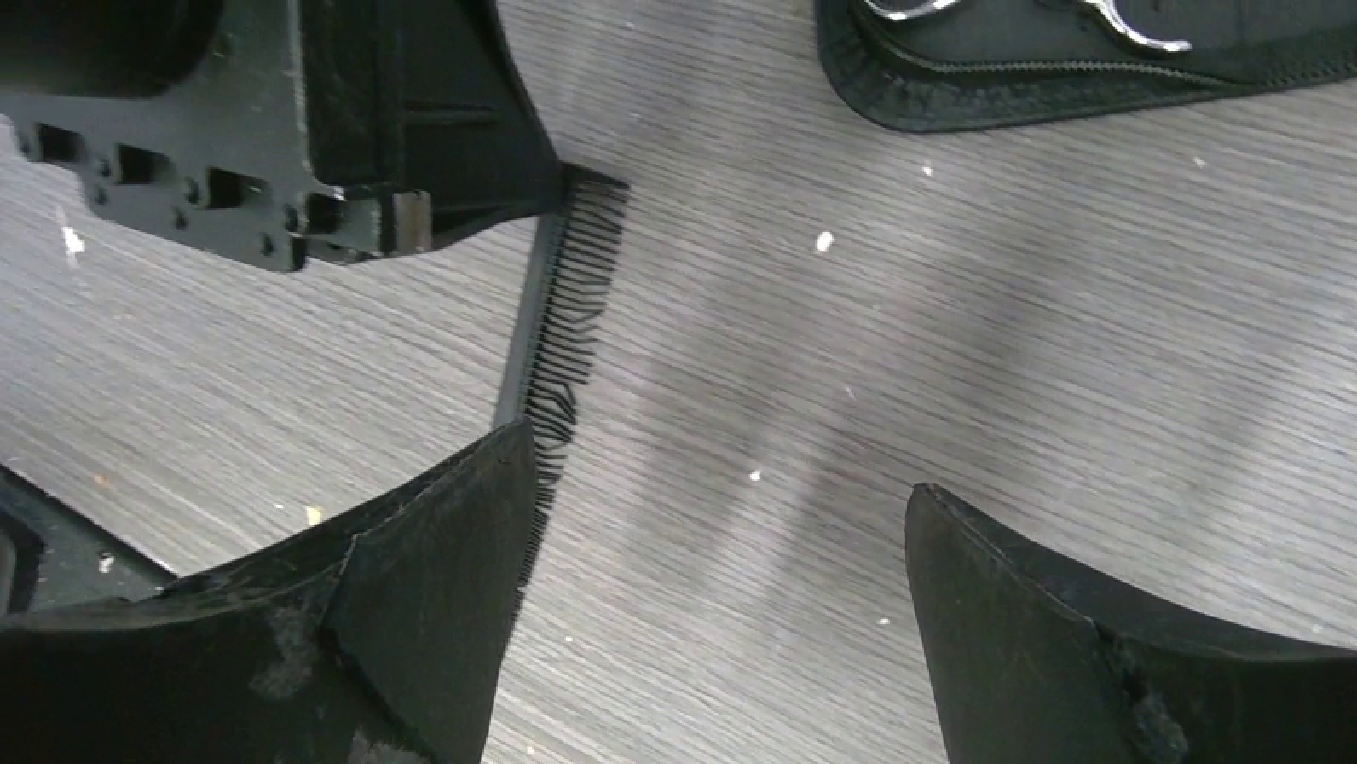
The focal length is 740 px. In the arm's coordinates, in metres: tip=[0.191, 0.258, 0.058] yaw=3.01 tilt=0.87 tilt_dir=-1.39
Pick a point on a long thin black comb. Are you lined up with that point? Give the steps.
Long thin black comb: at (580, 231)
Spot straight below the gripper: (774, 465)
Gap right in the picture: about -0.055 m
Gap up in the picture: about 0.062 m
Picture right, in the arm's axes = (cos(yaw), sin(yaw)) = (cos(3.01), sin(3.01)) = (-0.991, 0.131)
Picture up, in the arm's axes = (-sin(yaw), cos(yaw)) = (-0.131, -0.991)
Move = gap right * picture right + gap up * picture up = -0.055 * (-0.991, 0.131) + 0.062 * (-0.131, -0.991) = (0.046, -0.069) m
Target = tip + move = (0.191, 0.258) + (0.046, -0.069) = (0.237, 0.189) m
Distance to move = sqrt(0.046^2 + (-0.069)^2) = 0.083 m
Lined up (within 0.02 m)? 0.083 >= 0.02, so no
